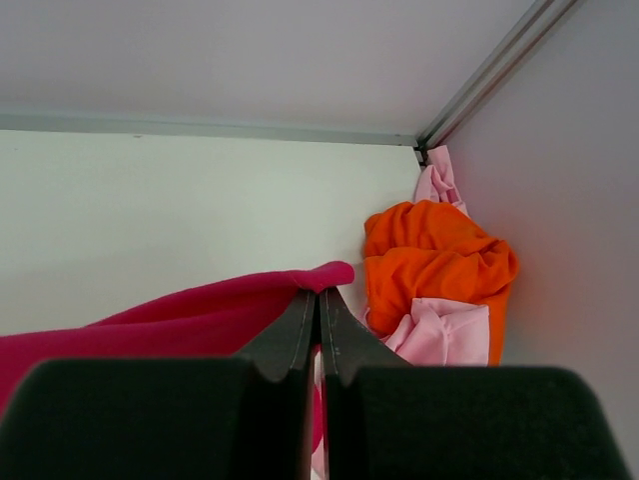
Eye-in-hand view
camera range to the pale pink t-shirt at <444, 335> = 387 millimetres
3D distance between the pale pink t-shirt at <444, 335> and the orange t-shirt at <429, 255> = 105 millimetres
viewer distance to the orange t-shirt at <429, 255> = 458 millimetres
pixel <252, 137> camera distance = 532 millimetres
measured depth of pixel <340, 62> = 476 millimetres
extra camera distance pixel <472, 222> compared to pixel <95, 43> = 171 millimetres
